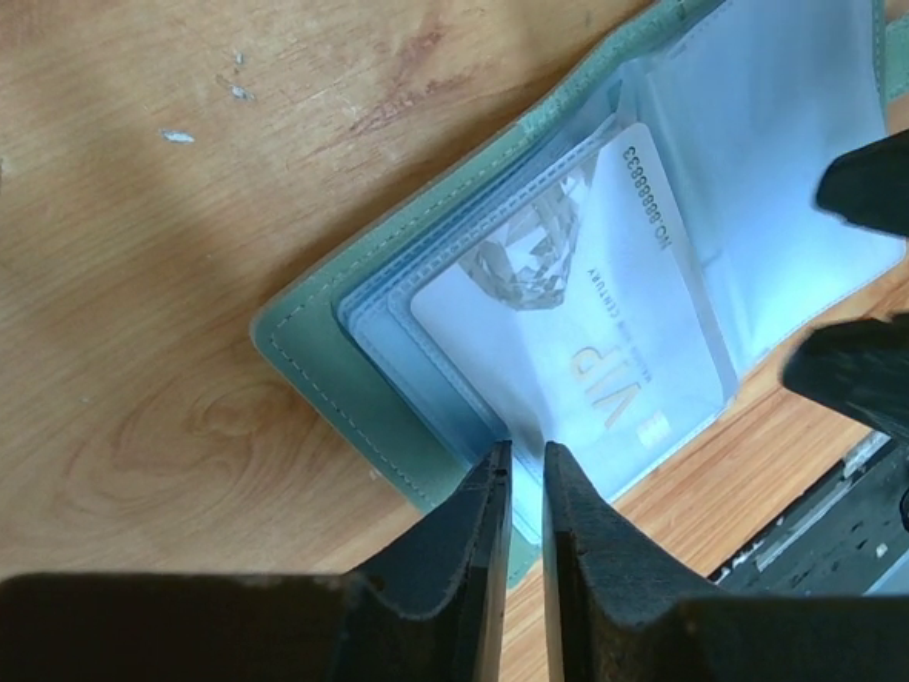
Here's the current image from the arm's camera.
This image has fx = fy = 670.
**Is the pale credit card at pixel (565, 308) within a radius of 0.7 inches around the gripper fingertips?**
no

